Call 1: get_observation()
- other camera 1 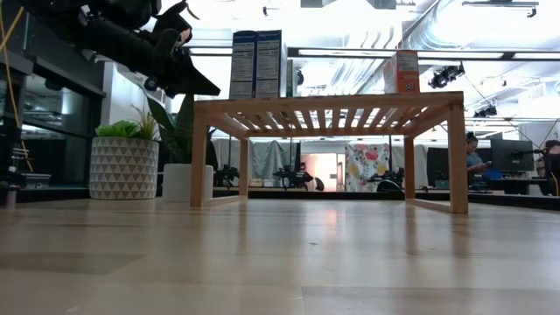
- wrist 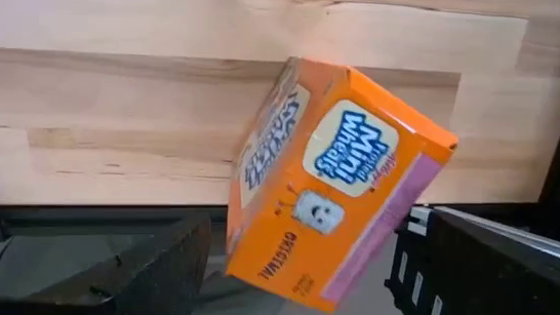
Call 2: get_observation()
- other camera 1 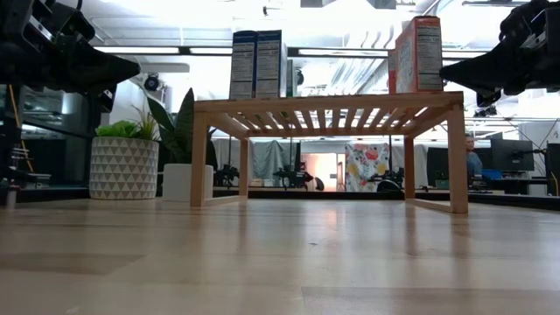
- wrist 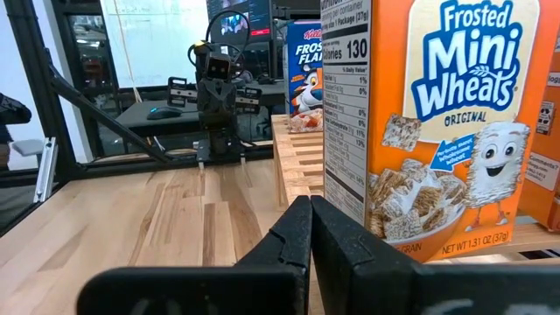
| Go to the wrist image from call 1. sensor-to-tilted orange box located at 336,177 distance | 3.7 inches |
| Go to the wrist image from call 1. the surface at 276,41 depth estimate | 7.8 inches |
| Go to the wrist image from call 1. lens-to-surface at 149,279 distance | 2.7 inches |
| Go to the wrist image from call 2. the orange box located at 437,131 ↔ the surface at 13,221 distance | 26.8 inches |
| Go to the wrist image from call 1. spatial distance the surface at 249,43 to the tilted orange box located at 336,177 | 5.2 inches |
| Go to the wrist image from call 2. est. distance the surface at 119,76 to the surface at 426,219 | 132.7 inches |
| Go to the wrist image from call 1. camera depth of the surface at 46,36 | 7.4 inches |
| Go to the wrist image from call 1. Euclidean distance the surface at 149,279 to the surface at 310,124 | 2.1 inches |
